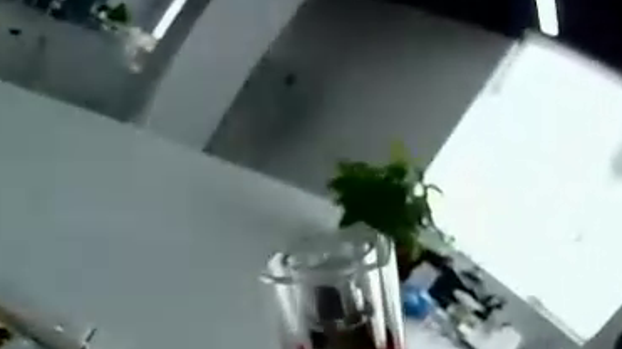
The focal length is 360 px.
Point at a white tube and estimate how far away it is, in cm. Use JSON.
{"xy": [76, 346], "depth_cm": 23.7}
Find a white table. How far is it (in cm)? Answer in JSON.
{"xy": [72, 215], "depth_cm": 41.4}
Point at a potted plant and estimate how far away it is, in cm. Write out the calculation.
Pixel: (383, 198)
Edges: (370, 164), (402, 257)
Span in the image = √((402 − 370)² + (257 − 164)²) = 98 px
True span ≈ 30.4 cm
Depth = focal length × true span ÷ span in the image = 360 × 30.4 ÷ 98 = 111.7 cm
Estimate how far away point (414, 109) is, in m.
2.542
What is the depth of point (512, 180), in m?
2.181
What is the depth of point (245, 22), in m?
2.331
